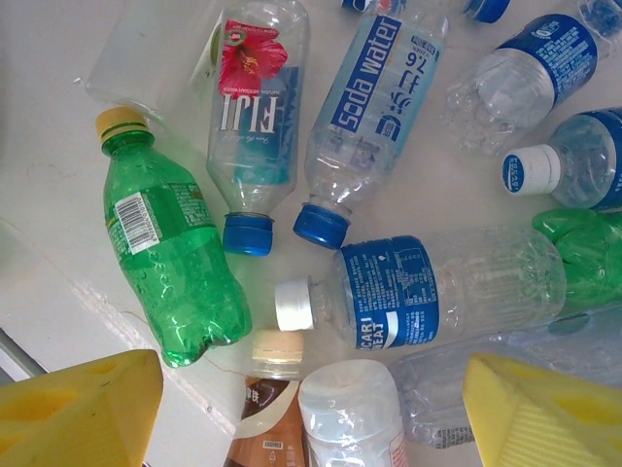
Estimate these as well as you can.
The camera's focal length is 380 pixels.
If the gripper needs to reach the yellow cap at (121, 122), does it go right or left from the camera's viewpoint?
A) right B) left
B
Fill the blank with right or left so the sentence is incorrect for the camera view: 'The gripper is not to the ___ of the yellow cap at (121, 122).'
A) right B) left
A
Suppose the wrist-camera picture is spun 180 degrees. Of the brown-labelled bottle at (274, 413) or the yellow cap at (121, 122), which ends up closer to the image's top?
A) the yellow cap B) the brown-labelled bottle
B
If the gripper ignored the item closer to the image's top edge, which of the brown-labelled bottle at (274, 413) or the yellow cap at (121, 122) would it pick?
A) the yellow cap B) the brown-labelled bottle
B
